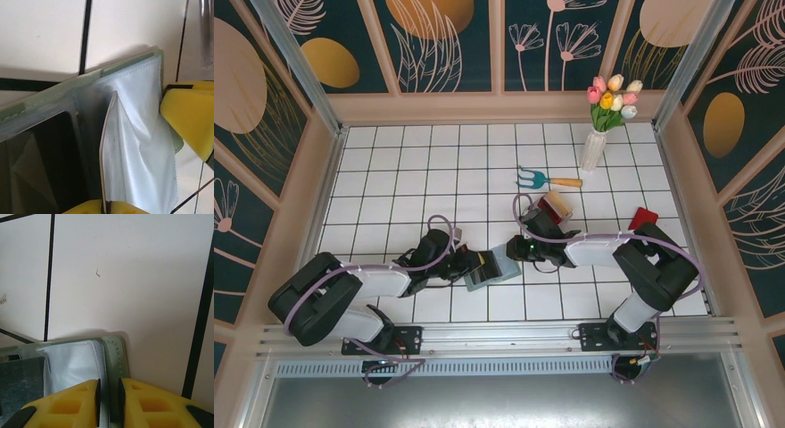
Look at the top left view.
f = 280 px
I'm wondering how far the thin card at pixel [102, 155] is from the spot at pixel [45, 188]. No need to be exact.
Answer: 26 mm
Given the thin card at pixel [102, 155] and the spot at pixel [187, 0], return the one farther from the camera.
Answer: the spot at pixel [187, 0]
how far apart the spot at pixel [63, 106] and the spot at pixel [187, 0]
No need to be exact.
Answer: 133 mm
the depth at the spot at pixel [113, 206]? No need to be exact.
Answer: 84 mm
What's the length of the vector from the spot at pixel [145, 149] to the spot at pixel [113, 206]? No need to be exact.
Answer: 74 mm
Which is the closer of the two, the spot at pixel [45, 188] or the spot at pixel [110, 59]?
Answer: the spot at pixel [45, 188]
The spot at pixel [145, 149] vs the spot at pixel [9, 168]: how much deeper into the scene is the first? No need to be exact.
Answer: 64 mm
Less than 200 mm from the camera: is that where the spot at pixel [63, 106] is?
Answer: yes
